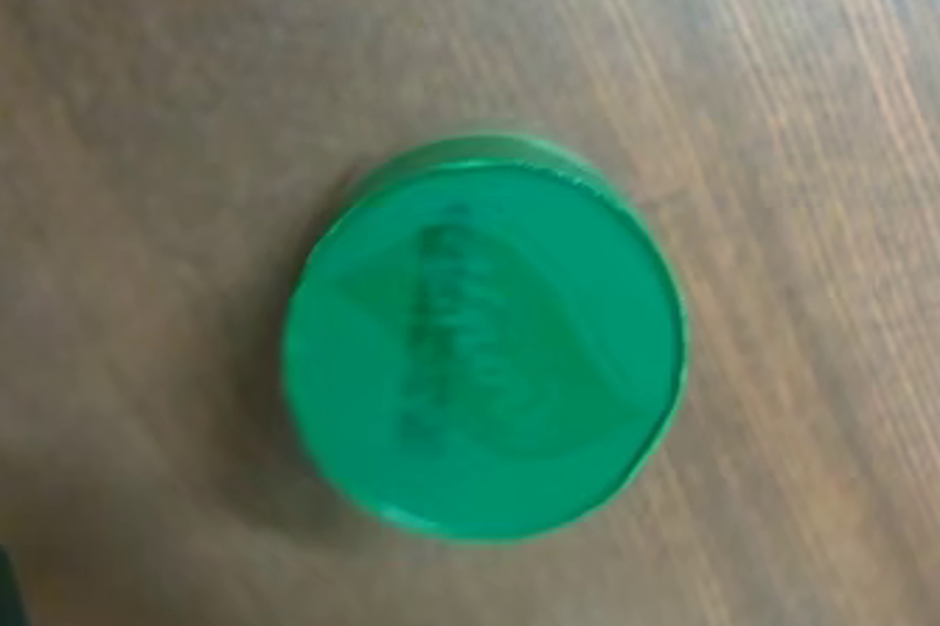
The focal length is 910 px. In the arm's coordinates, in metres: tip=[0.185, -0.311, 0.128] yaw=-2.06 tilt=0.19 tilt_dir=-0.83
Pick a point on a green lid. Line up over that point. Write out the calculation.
Green lid: pixel (486, 338)
Going straight down, the gripper lands at: (485, 390)
Offset right in the picture ≈ 0.001 m
Offset up in the picture ≈ 0.009 m
Picture right, in the arm's axes = (cos(yaw), sin(yaw)) = (cos(-2.06), sin(-2.06)) = (-0.470, -0.883)
Picture up, in the arm's axes = (-sin(yaw), cos(yaw)) = (0.883, -0.470)
Move = offset right × picture right + offset up × picture up = 0.001 × (-0.470, -0.883) + 0.009 × (0.883, -0.470) = (0.007, -0.005) m
Target = tip + move = (0.185, -0.311) + (0.007, -0.005) = (0.192, -0.316) m
Distance to move = √(0.007² + (-0.005)²) = 0.009 m
Lined up before the move (within 0.02 m)? 0.009 < 0.02, so yes
